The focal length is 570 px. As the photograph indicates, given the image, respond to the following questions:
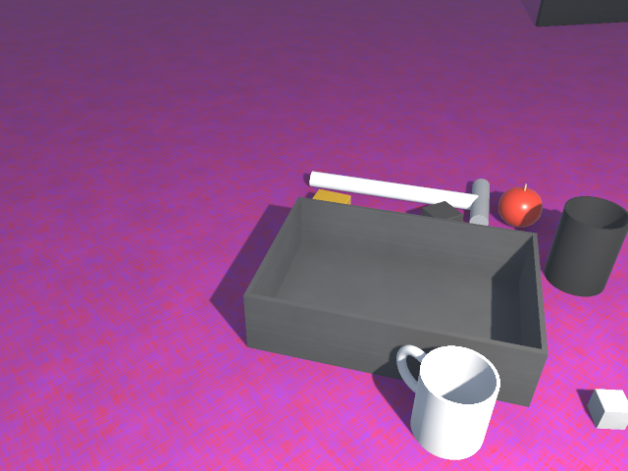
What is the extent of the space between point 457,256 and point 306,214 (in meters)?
0.207

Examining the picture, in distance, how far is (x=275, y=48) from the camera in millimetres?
1520

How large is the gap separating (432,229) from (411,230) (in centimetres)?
2.6

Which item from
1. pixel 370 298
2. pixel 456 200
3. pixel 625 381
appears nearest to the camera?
pixel 625 381

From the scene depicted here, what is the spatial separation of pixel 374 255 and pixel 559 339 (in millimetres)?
251

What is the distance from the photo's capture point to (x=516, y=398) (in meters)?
0.577

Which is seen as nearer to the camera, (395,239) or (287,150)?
(395,239)

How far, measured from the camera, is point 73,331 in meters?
0.658

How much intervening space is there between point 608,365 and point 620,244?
150 millimetres

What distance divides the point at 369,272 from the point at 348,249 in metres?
0.050

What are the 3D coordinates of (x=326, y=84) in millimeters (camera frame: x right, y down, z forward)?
(28, -347, 1308)

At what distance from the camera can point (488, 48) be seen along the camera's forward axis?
60.85 inches

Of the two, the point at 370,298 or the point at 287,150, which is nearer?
the point at 370,298

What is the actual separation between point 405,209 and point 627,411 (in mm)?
427

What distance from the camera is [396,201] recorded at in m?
0.898

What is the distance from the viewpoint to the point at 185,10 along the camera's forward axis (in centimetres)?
182.9

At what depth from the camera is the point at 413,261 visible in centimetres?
76.2

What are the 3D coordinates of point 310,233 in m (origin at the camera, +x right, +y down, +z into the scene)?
(-0.005, -0.003, 0.781)

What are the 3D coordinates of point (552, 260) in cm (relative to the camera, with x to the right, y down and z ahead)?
(30.7, 3.2, 72.8)

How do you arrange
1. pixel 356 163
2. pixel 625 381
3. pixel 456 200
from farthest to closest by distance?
pixel 356 163 → pixel 456 200 → pixel 625 381

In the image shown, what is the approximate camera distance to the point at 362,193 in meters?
0.908

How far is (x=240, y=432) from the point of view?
550mm
